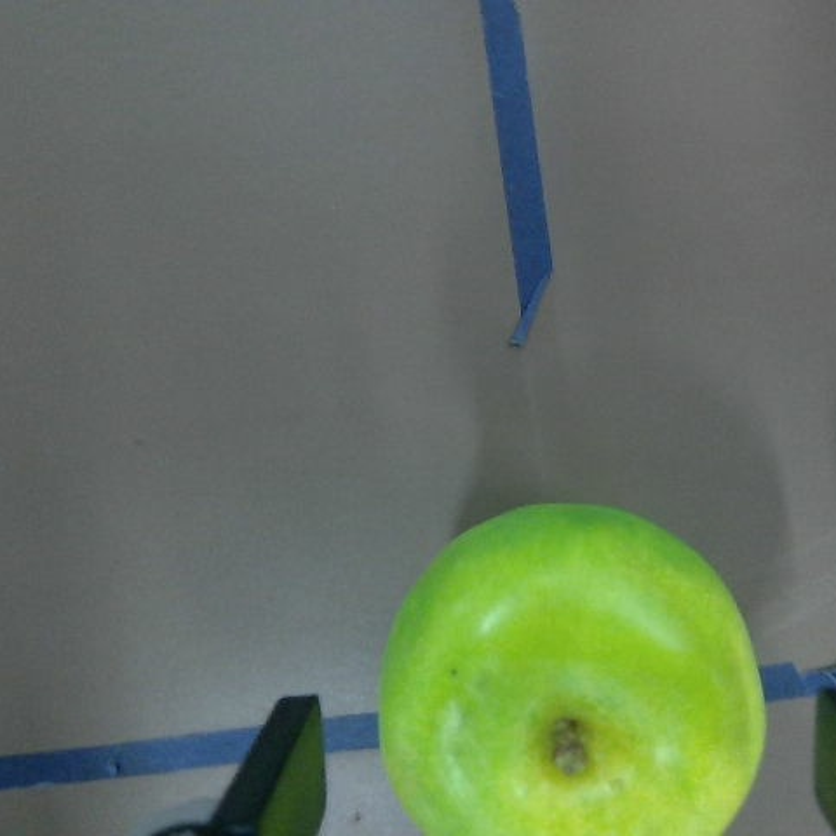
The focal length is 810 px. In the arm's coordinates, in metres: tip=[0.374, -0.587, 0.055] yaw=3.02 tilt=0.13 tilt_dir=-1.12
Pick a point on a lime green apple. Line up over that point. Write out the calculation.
Lime green apple: at (572, 688)
Where the gripper would land: (563, 709)
Error right in the image ≈ 0.002 m
Error up in the image ≈ 0.006 m
Image right, in the arm's axes = (cos(yaw), sin(yaw)) = (cos(3.02), sin(3.02)) = (-0.993, 0.121)
Image up, in the arm's axes = (-sin(yaw), cos(yaw)) = (-0.121, -0.993)
Move = error right * image right + error up * image up = 0.002 * (-0.993, 0.121) + 0.006 * (-0.121, -0.993) = (-0.003, -0.006) m
New position = tip + move = (0.374, -0.587) + (-0.003, -0.006) = (0.371, -0.593) m
Length of the move = sqrt((-0.003)^2 + (-0.006)^2) = 0.007 m
Already lined up (within 0.02 m)? 0.007 < 0.02, so yes
